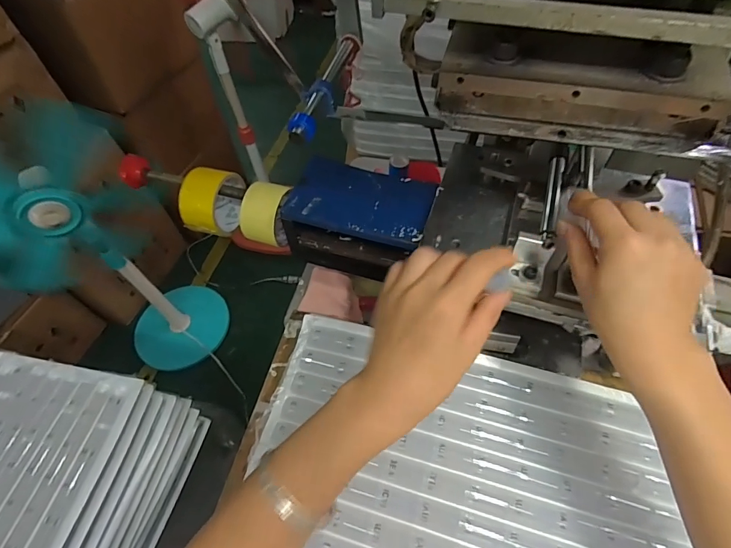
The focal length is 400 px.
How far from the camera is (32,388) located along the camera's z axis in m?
0.565

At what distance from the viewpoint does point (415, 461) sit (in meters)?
0.381

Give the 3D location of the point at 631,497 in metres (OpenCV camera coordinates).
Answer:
(0.236, 0.198, 0.357)

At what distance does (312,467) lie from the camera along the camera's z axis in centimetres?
24.9

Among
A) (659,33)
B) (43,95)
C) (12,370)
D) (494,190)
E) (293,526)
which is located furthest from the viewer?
(43,95)

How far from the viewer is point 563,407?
0.394 meters

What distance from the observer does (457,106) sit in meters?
0.285

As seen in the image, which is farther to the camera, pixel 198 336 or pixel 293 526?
pixel 198 336

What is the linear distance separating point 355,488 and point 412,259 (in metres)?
0.232

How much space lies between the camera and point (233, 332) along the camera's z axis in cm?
122.0

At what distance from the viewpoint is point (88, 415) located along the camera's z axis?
1.800 ft

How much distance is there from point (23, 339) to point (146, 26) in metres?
0.846

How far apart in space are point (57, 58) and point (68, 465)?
86.6 cm

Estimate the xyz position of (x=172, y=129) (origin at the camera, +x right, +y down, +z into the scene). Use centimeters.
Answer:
(-55.6, -41.7, 115.7)

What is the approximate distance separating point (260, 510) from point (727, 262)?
4.104ft

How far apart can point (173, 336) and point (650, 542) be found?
3.847 feet

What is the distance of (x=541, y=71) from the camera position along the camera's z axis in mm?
253

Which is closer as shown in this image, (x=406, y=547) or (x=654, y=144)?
(x=654, y=144)

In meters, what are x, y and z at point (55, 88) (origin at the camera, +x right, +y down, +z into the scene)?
(-0.703, -0.419, 0.910)

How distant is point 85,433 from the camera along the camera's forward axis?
53.5cm

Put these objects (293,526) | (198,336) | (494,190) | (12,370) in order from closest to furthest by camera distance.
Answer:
(293,526) < (494,190) < (12,370) < (198,336)

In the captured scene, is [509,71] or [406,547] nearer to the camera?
[509,71]

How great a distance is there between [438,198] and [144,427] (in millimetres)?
533
